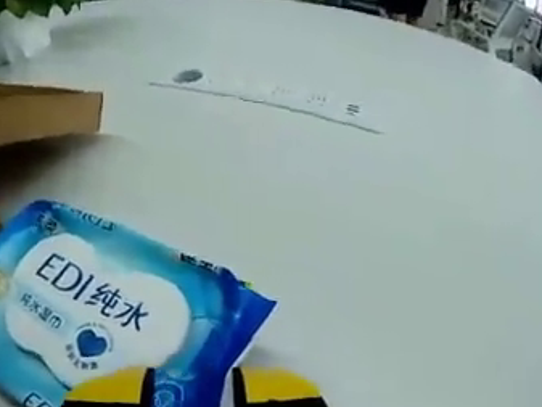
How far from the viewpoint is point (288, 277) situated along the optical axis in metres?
0.212

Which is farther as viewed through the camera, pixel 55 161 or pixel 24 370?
pixel 55 161

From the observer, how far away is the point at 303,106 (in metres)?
0.367

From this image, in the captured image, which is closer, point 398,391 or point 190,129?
point 398,391

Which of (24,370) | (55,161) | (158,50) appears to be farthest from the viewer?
(158,50)

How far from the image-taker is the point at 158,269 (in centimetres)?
16.4

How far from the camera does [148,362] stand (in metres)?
0.130

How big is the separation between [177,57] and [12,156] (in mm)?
290

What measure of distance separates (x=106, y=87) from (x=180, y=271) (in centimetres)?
34.6

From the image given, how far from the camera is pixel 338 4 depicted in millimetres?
2408

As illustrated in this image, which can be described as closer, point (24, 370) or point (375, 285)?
point (24, 370)

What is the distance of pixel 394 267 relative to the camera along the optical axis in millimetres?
223

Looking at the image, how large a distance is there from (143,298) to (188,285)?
2.3 centimetres

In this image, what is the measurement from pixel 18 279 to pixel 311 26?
0.656m

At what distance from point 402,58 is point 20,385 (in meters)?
0.645

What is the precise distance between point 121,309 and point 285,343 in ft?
0.302

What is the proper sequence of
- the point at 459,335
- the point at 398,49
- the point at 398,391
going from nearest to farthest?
the point at 398,391 < the point at 459,335 < the point at 398,49

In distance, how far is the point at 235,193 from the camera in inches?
10.29

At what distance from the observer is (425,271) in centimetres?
22.2

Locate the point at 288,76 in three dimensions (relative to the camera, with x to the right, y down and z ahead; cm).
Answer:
(2.9, -16.5, 42.4)

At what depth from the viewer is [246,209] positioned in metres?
0.250

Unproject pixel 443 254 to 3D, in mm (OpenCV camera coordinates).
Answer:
(133, 36, 233)

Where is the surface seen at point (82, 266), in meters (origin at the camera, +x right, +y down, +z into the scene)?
(-0.100, 0.034, 0.160)
